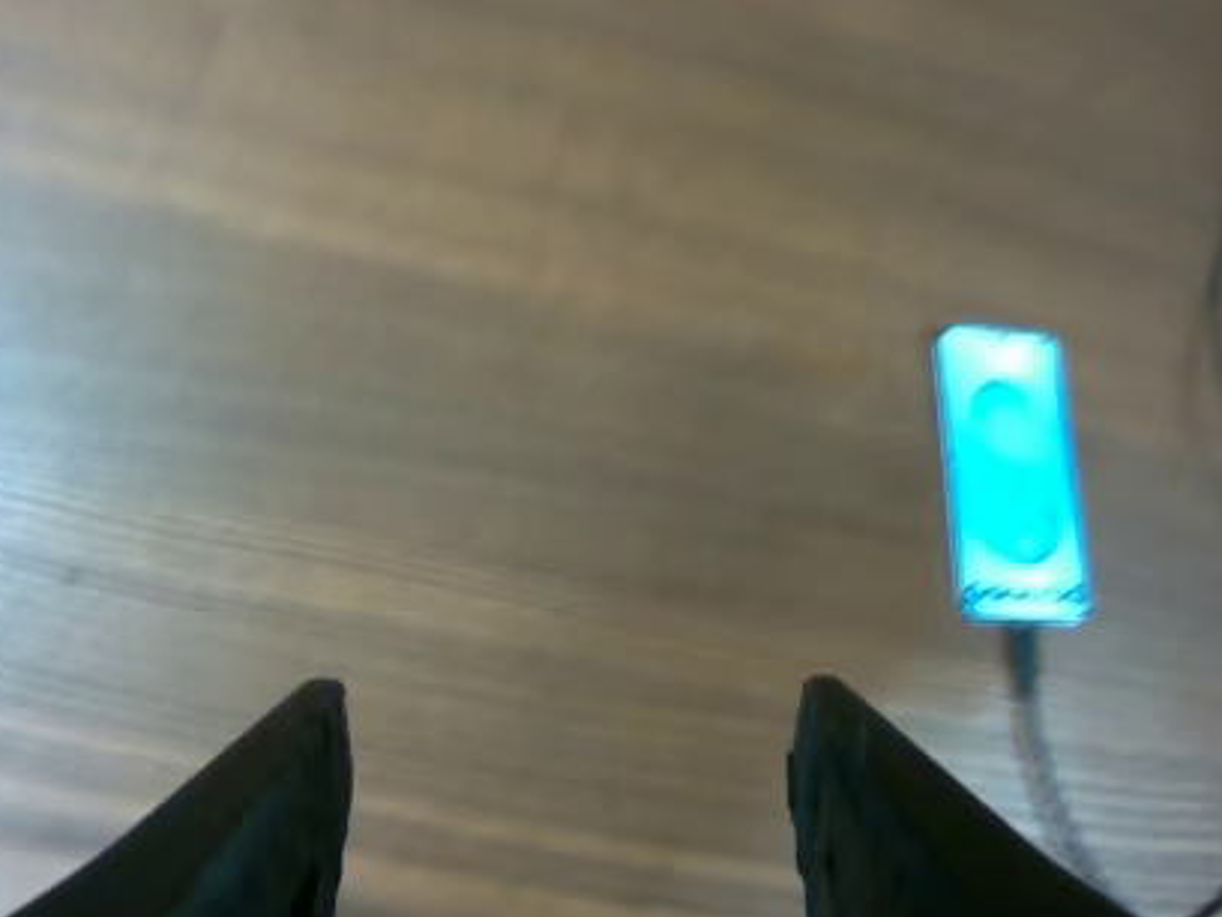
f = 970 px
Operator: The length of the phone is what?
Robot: 14.8 cm
